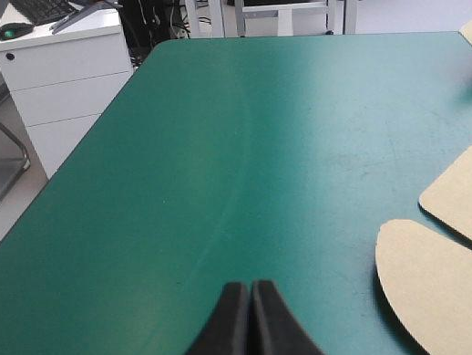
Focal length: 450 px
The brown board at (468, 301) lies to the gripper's right.
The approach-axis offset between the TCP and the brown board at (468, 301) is 16 cm.
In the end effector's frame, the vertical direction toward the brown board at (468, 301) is down.
